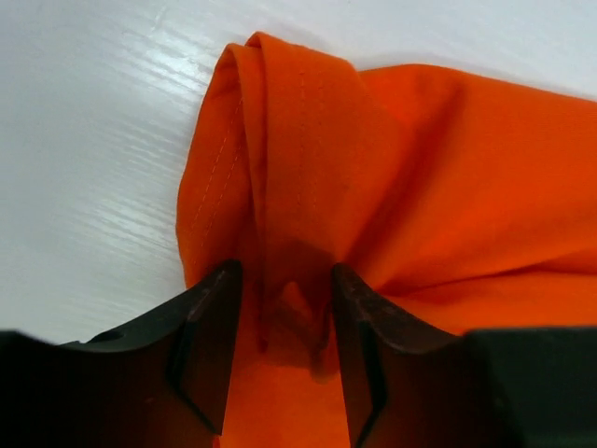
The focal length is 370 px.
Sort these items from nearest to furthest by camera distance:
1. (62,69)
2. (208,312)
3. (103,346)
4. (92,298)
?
1. (103,346)
2. (208,312)
3. (62,69)
4. (92,298)

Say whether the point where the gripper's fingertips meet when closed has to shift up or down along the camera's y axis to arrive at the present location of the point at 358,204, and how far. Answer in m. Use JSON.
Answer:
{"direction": "up", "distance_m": 0.026}

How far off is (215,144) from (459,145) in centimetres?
9.0

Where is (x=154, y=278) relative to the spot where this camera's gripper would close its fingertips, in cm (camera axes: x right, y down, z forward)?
(-5.5, 0.4, 0.2)

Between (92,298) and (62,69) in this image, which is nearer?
(62,69)

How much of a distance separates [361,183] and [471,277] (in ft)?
0.212

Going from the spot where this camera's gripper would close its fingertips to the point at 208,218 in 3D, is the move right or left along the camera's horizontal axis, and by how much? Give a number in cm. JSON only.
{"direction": "left", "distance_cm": 2.9}

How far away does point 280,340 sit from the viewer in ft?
0.502

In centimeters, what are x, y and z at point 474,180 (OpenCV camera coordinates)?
(6.7, -1.9, 14.1)

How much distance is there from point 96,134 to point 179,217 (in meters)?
0.043

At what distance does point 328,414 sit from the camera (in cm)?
17.1

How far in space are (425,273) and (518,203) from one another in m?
0.047

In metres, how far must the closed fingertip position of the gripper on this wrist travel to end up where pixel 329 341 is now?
0.036

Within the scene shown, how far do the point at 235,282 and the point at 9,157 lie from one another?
0.311 ft

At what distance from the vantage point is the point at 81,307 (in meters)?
0.151

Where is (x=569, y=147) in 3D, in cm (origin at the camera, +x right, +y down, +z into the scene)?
(10.9, -3.3, 14.6)

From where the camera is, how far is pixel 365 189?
5.44 inches

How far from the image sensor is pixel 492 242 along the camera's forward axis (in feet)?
0.494

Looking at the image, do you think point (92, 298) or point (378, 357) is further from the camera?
point (92, 298)

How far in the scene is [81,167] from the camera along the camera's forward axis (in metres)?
0.136

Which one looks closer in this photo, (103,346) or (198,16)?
(103,346)

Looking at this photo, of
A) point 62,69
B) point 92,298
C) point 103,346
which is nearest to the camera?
point 103,346

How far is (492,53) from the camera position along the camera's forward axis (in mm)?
142

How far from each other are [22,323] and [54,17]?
119 mm

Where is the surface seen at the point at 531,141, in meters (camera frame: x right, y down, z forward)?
(0.091, -0.035, 0.143)

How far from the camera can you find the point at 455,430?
41 millimetres

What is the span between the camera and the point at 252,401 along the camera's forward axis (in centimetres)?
16.3
